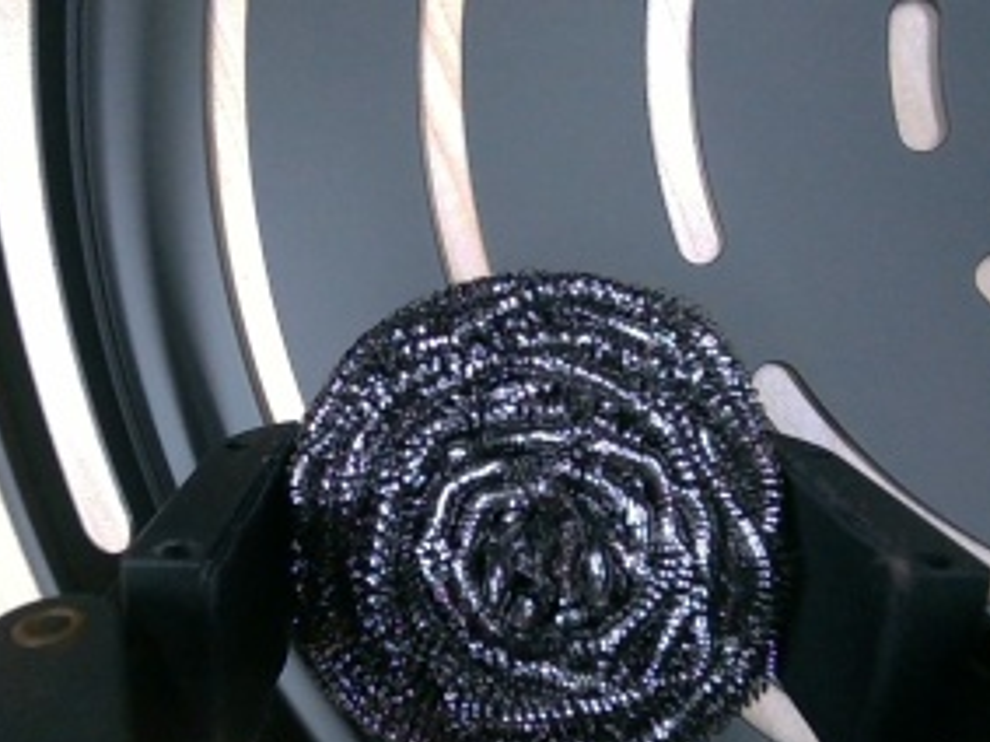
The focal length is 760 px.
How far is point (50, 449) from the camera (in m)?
0.15
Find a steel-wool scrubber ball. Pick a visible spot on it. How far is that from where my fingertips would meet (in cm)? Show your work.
Where the fingertips would meet: at (499, 463), depth ≈ 11.2 cm
Steel-wool scrubber ball: at (536, 481), depth ≈ 6.7 cm
Ahead = object depth - fingertip depth = 6.7 - 11.2 = -4.5 cm
Right of the fingertips ≈ 0.0 cm
Down from the fingertips ≈ -0.1 cm
Distance = √(ahead² + right² + down²) = √((-4.5)² + 0.0² + (-0.1)²) = 4.5 cm
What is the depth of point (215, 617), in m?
0.06
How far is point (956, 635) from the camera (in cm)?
6.3
